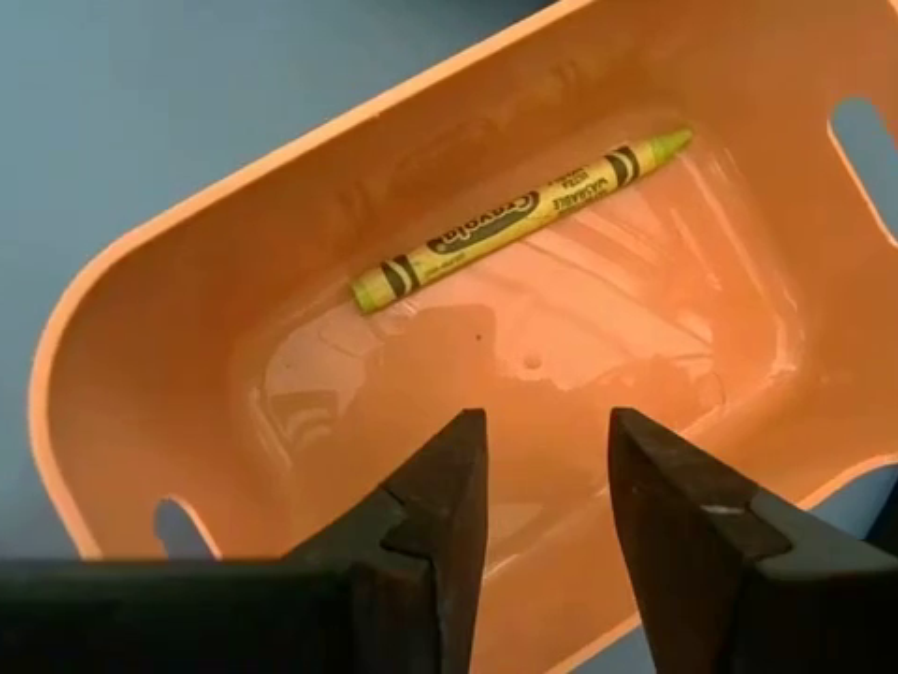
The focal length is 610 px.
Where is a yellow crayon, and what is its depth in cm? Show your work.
Pixel: (575, 190)
Edges: (355, 298), (690, 131)
Apparent size = √((690 − 355)² + (298 − 131)²) = 374 px
True size ≈ 9.3 cm
Depth = focal length × true size / apparent size = 610 × 9.3 / 374 = 15.2 cm
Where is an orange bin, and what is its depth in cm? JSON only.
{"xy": [724, 306], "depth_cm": 15.9}
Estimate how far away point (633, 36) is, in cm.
11.3
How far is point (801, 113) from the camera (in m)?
0.129
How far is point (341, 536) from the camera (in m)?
0.063
